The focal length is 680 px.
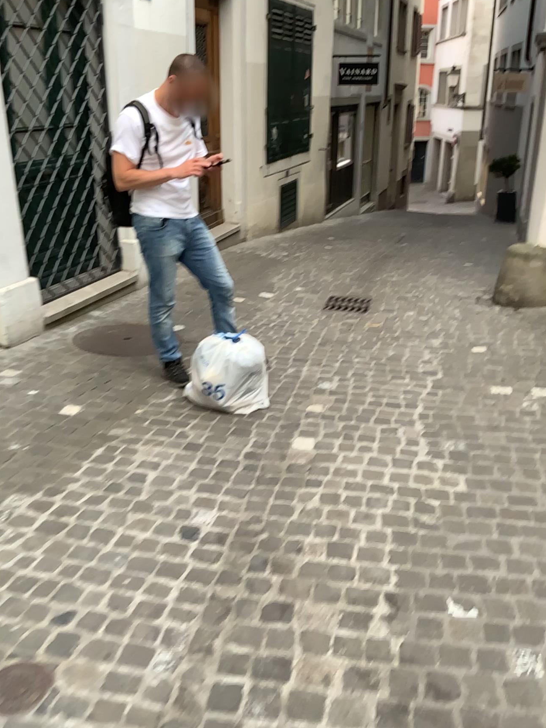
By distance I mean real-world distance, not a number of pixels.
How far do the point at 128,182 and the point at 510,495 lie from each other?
2.34 meters

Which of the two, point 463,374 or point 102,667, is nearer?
point 102,667

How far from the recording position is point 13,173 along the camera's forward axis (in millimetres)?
4279

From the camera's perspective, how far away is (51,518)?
2596 millimetres

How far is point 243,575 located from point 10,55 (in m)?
3.58

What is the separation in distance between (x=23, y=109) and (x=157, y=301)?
1.78 metres

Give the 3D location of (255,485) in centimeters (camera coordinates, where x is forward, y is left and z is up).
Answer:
(285, 7, -50)

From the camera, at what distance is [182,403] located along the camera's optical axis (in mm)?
3643

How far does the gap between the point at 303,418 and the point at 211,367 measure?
1.75 feet

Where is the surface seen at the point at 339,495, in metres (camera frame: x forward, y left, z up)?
(2.76, -0.27, -0.53)

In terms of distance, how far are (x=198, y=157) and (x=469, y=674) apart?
2593mm

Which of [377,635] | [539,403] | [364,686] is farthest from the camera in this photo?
[539,403]

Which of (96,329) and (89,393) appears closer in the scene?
(89,393)

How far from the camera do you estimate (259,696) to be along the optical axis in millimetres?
1827

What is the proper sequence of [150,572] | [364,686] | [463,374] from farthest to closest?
[463,374] → [150,572] → [364,686]

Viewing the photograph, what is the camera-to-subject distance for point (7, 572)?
90.5 inches

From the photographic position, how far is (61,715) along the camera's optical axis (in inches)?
70.1

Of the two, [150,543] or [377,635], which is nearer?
[377,635]

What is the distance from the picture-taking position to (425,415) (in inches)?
136

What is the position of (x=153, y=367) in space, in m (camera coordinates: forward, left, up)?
(4.10, 0.71, -0.02)

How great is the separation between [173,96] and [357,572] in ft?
7.79

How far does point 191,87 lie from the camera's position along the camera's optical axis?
3.31m

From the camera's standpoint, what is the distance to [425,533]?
8.17 ft
